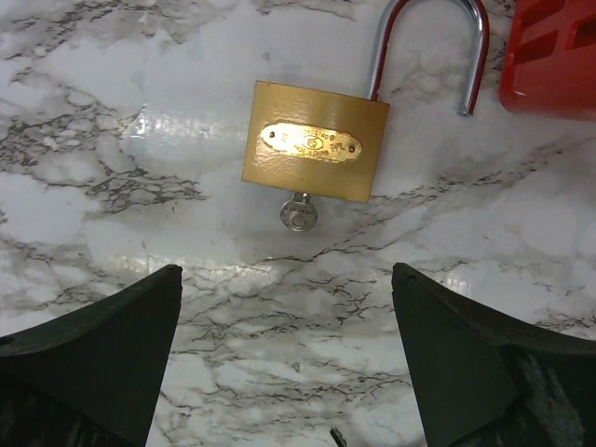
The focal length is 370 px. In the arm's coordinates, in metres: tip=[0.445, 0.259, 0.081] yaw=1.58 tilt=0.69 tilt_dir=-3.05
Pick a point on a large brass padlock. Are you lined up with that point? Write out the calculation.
Large brass padlock: at (317, 140)
Going straight down, the gripper lands at: (297, 240)
Error right in the image ≈ 0.012 m
Error up in the image ≈ 0.055 m
Image right, in the arm's axes = (cos(yaw), sin(yaw)) = (cos(1.58), sin(1.58)) = (-0.009, 1.000)
Image up, in the arm's axes = (-sin(yaw), cos(yaw)) = (-1.000, -0.009)
Move = error right * image right + error up * image up = 0.012 * (-0.009, 1.000) + 0.055 * (-1.000, -0.009) = (-0.055, 0.012) m
Goal = tip + move = (0.445, 0.259) + (-0.055, 0.012) = (0.390, 0.271) m
Distance to move = sqrt((-0.055)^2 + 0.012^2) = 0.056 m
Lined up (within 0.02 m)? 0.056 >= 0.02, so no
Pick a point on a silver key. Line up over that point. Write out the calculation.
Silver key: at (299, 213)
Going straight down, the gripper lands at: (297, 240)
Error right in the image ≈ 0.001 m
Error up in the image ≈ 0.016 m
Image right, in the arm's axes = (cos(yaw), sin(yaw)) = (cos(1.58), sin(1.58)) = (-0.009, 1.000)
Image up, in the arm's axes = (-sin(yaw), cos(yaw)) = (-1.000, -0.009)
Move = error right * image right + error up * image up = 0.001 * (-0.009, 1.000) + 0.016 * (-1.000, -0.009) = (-0.016, 0.001) m
Goal = tip + move = (0.445, 0.259) + (-0.016, 0.001) = (0.429, 0.260) m
Distance to move = sqrt((-0.016)^2 + 0.001^2) = 0.016 m
Lined up before moving (within 0.02 m)? 0.016 < 0.02, so yes
